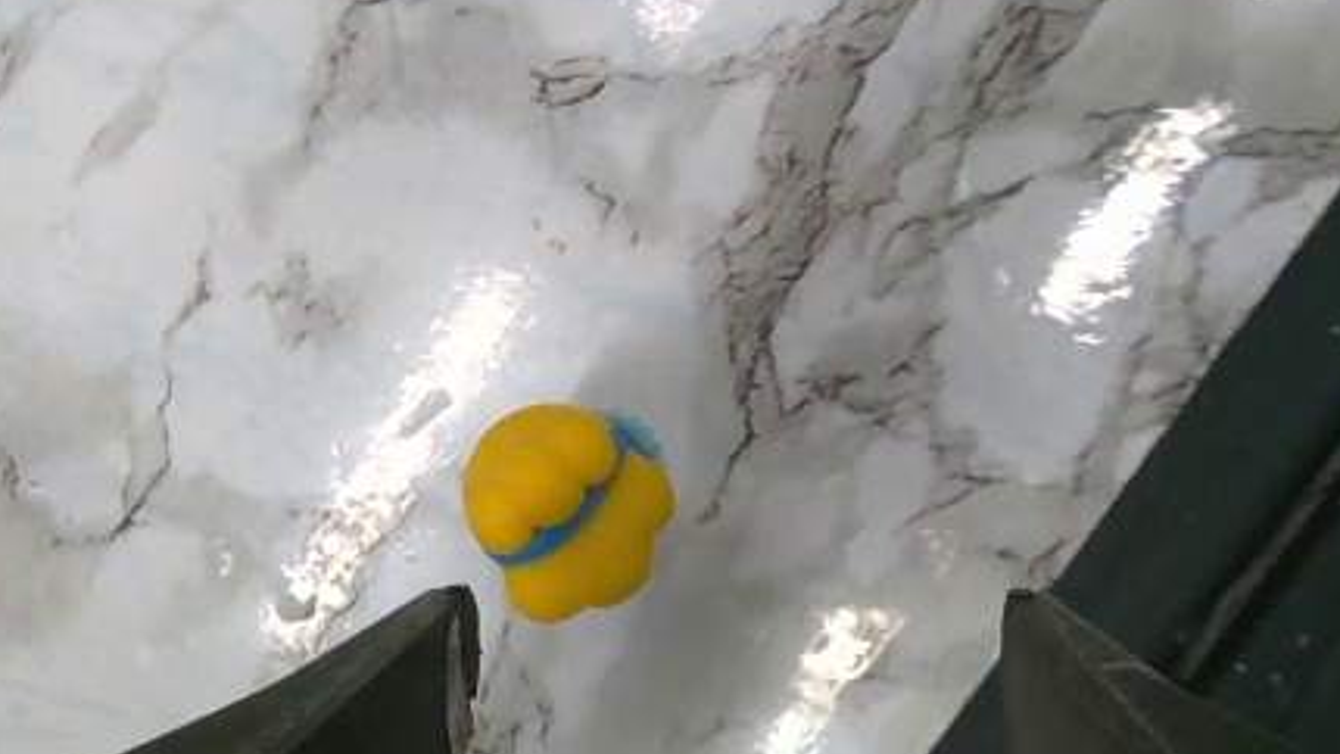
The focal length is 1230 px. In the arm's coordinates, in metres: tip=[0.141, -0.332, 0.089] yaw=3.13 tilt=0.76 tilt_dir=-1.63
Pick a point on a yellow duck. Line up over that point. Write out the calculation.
Yellow duck: pixel (568, 509)
Spot straight below the gripper: (734, 523)
Error right in the image ~ -0.023 m
Error up in the image ~ 0.010 m
Image right, in the arm's axes = (cos(yaw), sin(yaw)) = (cos(3.13), sin(3.13)) = (-1.000, 0.012)
Image up, in the arm's axes = (-sin(yaw), cos(yaw)) = (-0.012, -1.000)
Move = error right * image right + error up * image up = -0.023 * (-1.000, 0.012) + 0.010 * (-0.012, -1.000) = (0.023, -0.010) m
Target = tip + move = (0.141, -0.332) + (0.023, -0.010) = (0.164, -0.342) m
Length of the move = sqrt(0.023**2 + (-0.010)**2) = 0.025 m
Lined up before the move (within 0.02 m)? 0.025 >= 0.02, so no
